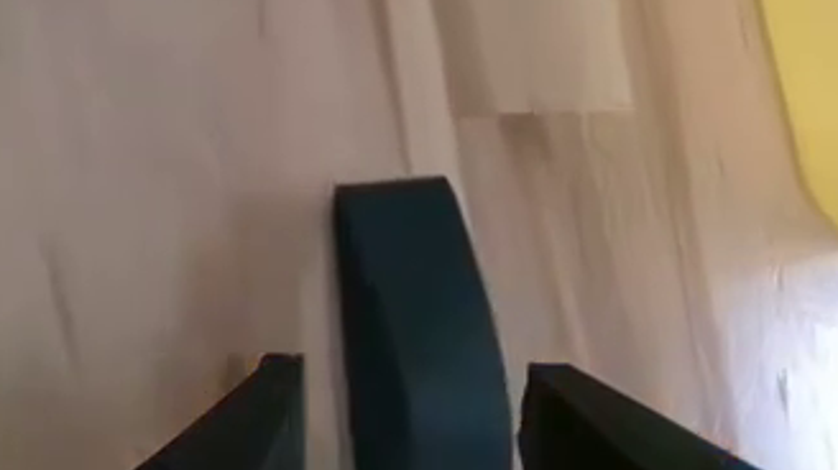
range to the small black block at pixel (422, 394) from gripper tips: 9 millimetres
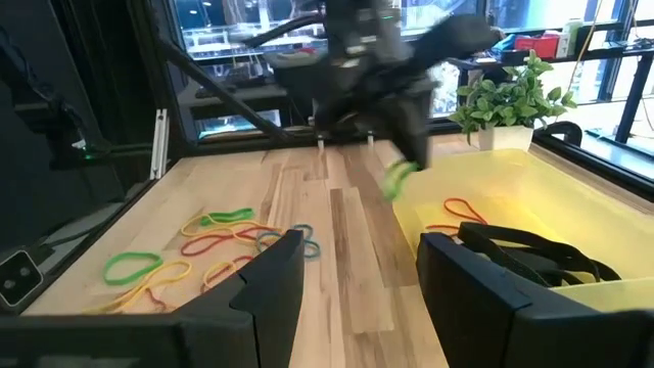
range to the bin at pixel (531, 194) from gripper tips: 396 millimetres
